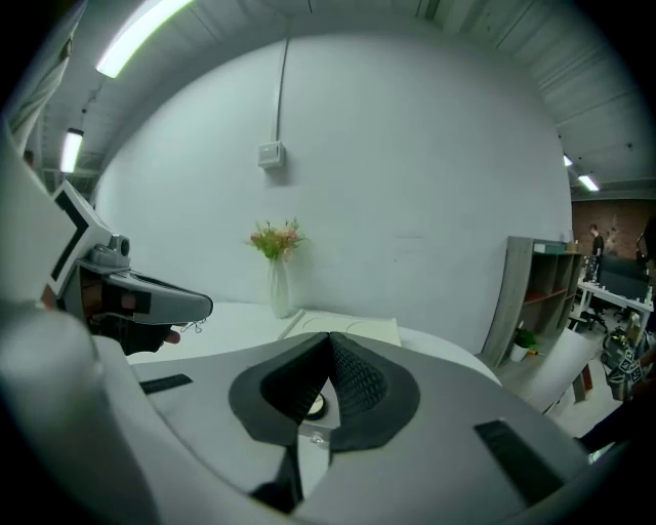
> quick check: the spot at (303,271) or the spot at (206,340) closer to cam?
The spot at (206,340), it seems.
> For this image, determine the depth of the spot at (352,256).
Estimated at 0.538 m.
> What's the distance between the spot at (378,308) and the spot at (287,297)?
It's about 0.335 m.
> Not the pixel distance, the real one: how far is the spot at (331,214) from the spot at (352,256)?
About 0.163 m apart.
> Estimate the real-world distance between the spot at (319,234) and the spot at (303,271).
Somewhere around 0.146 m.
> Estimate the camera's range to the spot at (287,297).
It's roughly 0.505 m from the lens.
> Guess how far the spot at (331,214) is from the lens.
Close to 0.524 m.
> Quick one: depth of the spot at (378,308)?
The camera is 0.553 m from the spot at (378,308).
